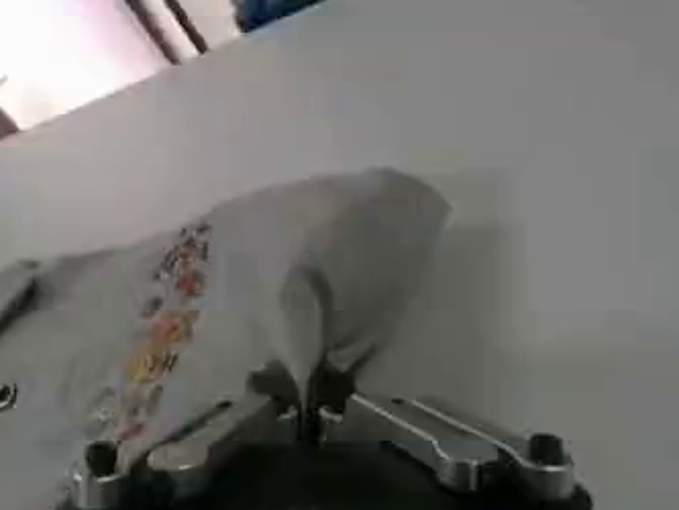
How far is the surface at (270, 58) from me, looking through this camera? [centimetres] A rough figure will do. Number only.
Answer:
48
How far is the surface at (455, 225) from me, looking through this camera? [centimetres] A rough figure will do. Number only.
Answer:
27
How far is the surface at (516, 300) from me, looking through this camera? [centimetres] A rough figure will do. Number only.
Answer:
24
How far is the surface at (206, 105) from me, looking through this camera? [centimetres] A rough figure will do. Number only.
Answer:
49
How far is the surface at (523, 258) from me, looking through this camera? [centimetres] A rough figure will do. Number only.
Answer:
25
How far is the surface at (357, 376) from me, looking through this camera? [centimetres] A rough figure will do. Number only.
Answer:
25
